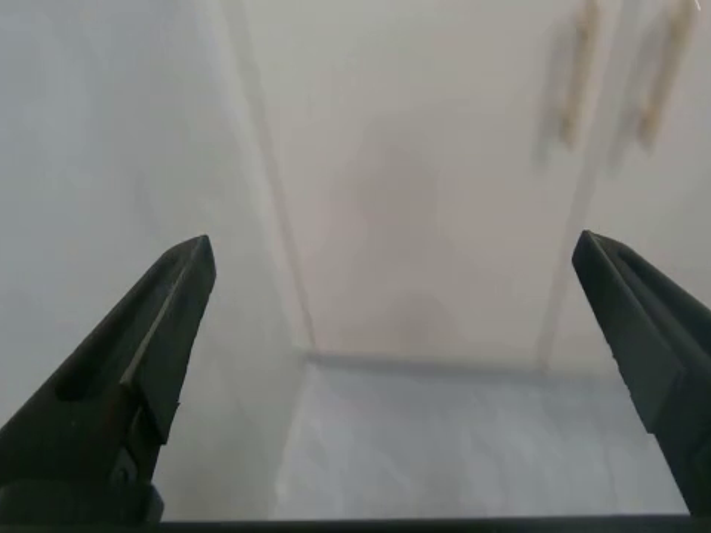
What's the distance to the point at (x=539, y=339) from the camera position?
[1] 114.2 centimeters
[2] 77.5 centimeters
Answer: 2
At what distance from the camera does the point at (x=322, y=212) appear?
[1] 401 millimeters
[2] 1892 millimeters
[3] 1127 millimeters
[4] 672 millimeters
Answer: 4
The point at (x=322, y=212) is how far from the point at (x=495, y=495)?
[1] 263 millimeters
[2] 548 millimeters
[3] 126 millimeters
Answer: 2
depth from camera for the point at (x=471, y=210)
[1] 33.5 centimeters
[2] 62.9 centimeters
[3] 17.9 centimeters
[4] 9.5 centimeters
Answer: 2
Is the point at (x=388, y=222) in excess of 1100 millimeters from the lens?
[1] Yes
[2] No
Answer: 2
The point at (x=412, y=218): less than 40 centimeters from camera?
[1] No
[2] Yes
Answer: 1
